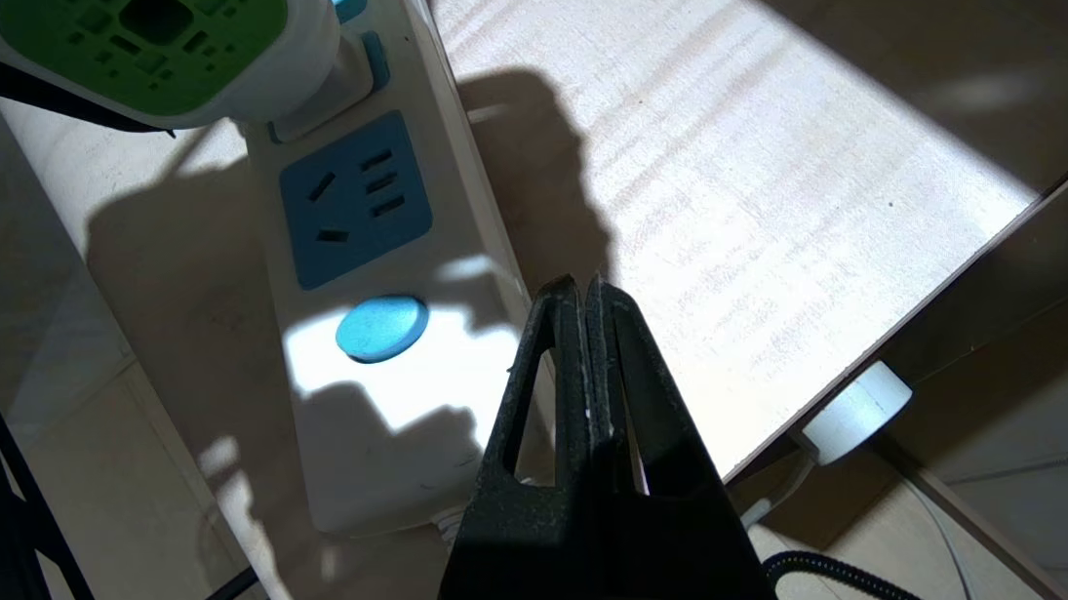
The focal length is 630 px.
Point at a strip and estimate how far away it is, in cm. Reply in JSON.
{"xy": [366, 407], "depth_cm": 13.2}
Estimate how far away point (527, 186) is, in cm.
17.0
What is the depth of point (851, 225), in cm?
14.3
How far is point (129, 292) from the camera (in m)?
0.19
